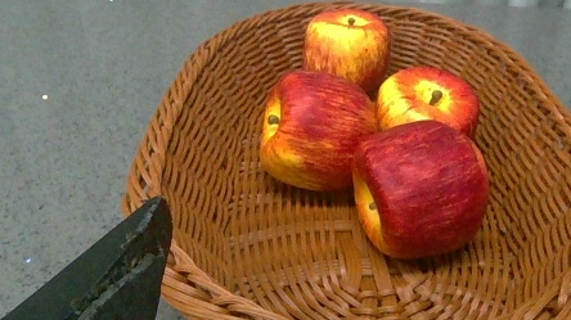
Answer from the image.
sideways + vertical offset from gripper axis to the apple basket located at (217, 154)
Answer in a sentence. It's 8.1 centimetres to the left and 12.7 centimetres down.
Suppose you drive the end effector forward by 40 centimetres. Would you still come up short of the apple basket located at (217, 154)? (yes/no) No.
